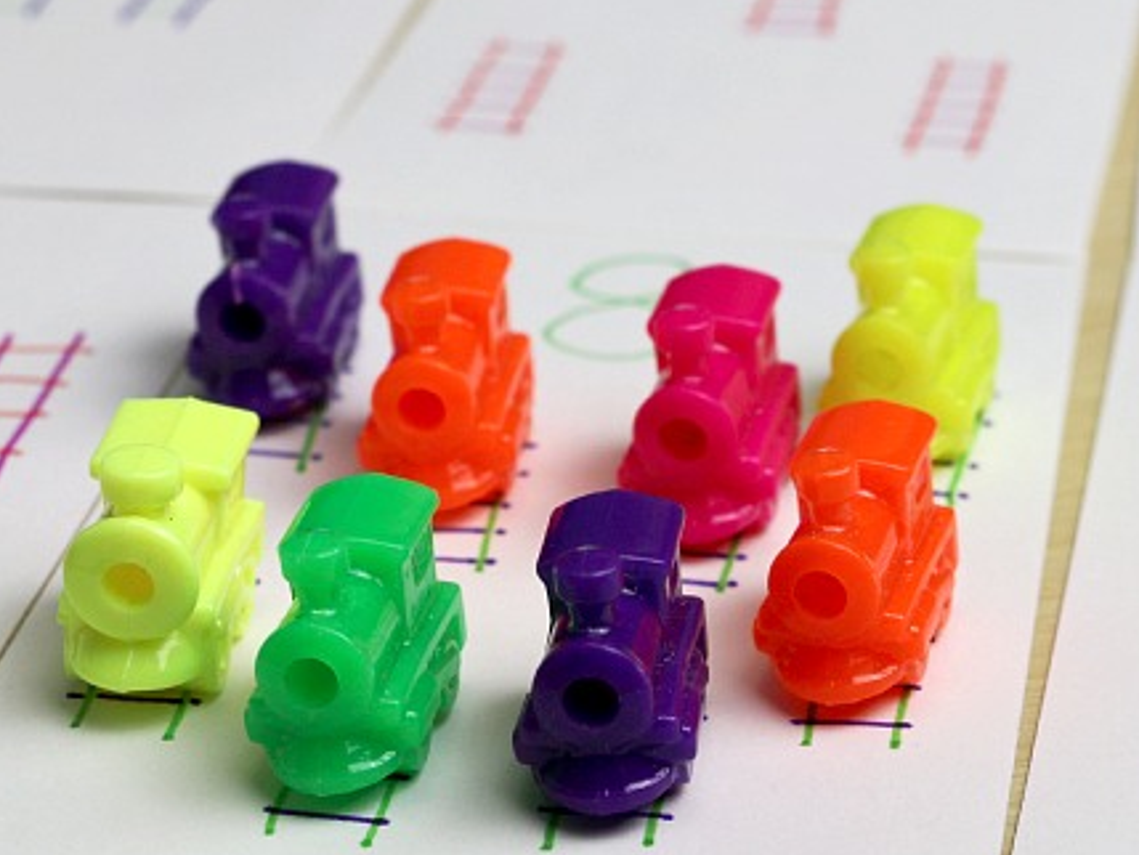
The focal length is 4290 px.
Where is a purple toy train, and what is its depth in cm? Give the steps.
Location: (614, 659)
Edge pixels: (606, 816), (622, 492)
Apparent span = √((622 - 606)² + (816 - 492)²) = 324 px
Actual span ≈ 3.6 cm
Distance from the camera = focal length × actual span / apparent span = 4290 × 3.6 / 324 = 47.7 cm
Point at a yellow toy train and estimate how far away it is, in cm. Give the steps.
Location: (163, 550)
Edge pixels: (136, 691), (195, 399)
Apparent span = √((195 - 136)² + (691 - 399)²) = 298 px
Actual span ≈ 3.4 cm
Distance from the camera = focal length × actual span / apparent span = 4290 × 3.4 / 298 = 48.9 cm
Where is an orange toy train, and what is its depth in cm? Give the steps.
Location: (861, 558)
Edge pixels: (837, 707), (885, 402)
Apparent span = √((885 - 837)² + (707 - 402)²) = 309 px
Actual span ≈ 3.5 cm
Distance from the camera = focal length × actual span / apparent span = 4290 × 3.5 / 309 = 48.6 cm
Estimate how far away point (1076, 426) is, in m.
0.543
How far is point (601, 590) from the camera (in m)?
0.470
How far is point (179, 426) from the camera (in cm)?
49.7
